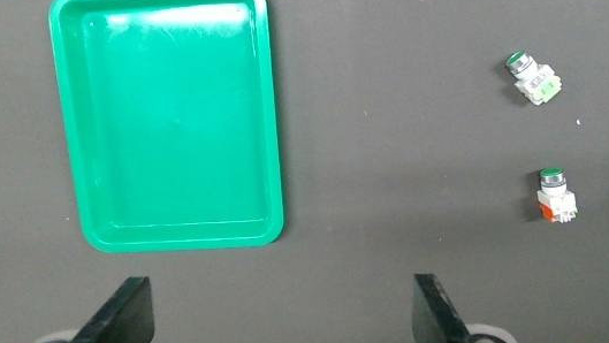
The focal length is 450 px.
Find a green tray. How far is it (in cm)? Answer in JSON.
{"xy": [164, 68], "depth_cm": 56.4}
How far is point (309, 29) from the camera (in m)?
0.551
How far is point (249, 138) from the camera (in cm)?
57.5
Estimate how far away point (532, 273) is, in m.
0.596
